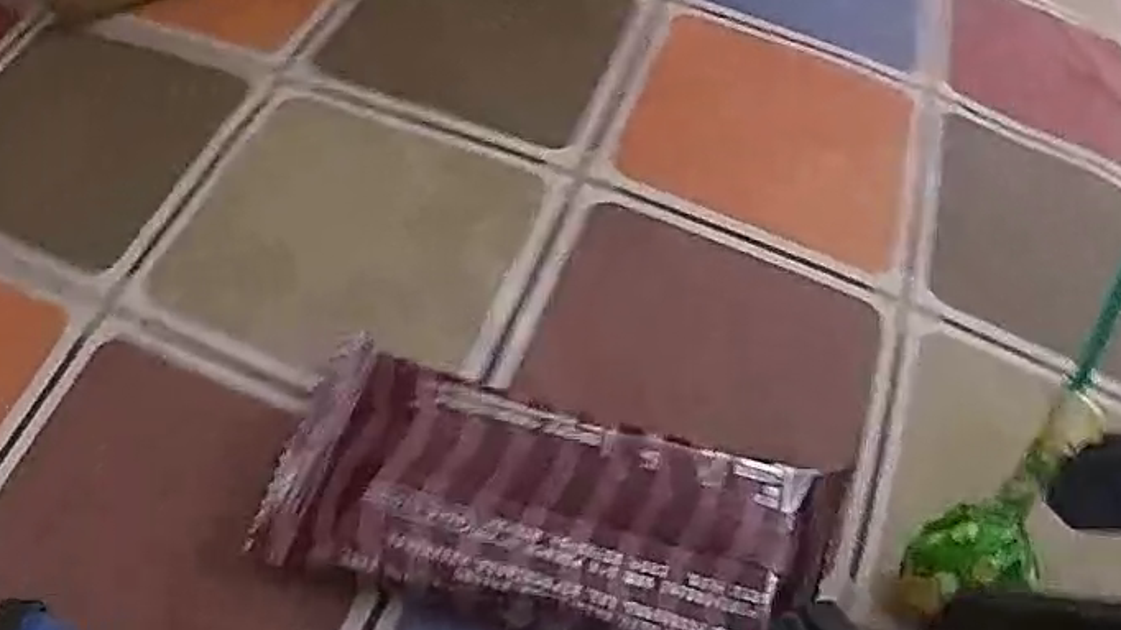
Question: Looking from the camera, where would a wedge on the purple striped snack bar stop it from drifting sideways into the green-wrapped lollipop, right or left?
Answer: right

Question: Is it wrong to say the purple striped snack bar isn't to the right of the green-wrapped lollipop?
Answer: no

